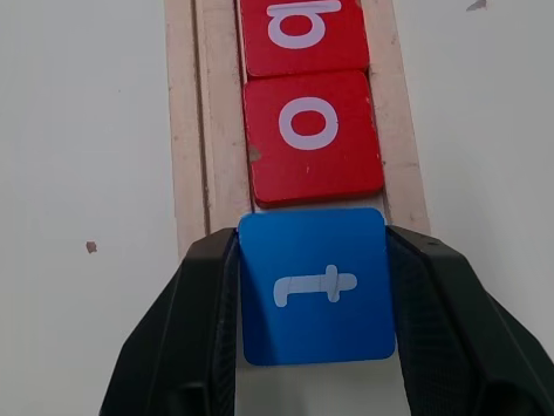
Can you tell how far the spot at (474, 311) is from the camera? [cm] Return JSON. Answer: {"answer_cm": 6.7}
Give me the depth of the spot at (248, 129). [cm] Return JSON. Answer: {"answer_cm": 11.3}
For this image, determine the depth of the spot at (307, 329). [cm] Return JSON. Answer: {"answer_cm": 9.3}
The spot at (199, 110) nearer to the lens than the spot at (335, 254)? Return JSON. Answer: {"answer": false}
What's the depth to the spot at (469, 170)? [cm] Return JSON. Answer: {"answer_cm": 12.4}
